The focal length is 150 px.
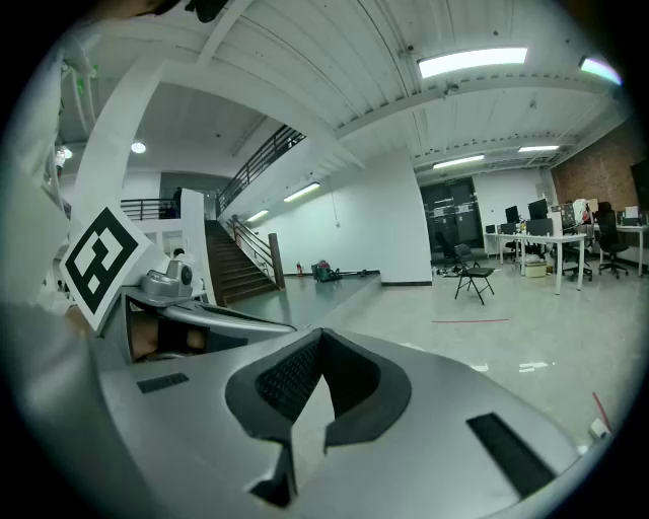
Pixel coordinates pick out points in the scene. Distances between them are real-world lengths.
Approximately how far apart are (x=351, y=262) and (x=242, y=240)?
11.195ft

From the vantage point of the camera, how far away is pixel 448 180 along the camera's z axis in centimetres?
365.1

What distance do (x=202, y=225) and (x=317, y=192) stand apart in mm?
2803

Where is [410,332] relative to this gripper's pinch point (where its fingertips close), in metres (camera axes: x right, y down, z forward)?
(0.894, 0.752, 1.289)

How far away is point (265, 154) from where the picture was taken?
11.288ft

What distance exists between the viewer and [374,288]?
284.5 cm

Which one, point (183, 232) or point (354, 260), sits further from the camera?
point (354, 260)

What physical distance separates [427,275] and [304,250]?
10.196ft

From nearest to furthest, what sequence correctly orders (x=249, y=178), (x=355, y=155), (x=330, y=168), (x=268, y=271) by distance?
(x=355, y=155)
(x=330, y=168)
(x=249, y=178)
(x=268, y=271)

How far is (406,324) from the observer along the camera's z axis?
1.567 m

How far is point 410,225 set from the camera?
9.099 ft

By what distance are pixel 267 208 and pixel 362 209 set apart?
10.692ft

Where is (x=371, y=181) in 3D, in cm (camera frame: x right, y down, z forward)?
(100.4, -162.5, 308.2)

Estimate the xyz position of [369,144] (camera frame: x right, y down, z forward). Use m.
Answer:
(0.846, -2.153, 2.509)

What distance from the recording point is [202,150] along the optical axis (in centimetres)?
465.6

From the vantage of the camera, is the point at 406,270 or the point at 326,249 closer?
the point at 406,270

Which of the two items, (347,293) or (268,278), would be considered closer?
(347,293)

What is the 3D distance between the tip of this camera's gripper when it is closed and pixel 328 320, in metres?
1.675

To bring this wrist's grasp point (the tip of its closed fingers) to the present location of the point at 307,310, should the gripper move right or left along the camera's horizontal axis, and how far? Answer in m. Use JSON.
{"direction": "left", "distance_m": 0.213}

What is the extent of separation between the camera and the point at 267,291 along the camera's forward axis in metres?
3.123

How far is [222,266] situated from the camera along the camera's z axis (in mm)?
3246

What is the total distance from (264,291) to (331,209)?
2.471m

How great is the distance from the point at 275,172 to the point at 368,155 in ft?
6.684

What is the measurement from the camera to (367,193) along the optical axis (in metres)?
3.163

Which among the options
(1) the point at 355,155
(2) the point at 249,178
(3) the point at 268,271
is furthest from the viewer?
(3) the point at 268,271

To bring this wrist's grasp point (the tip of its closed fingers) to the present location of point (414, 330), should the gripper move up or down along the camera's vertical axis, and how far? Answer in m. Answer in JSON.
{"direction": "down", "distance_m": 0.743}

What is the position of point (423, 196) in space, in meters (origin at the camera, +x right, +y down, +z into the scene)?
(3.187, -1.967, 4.328)
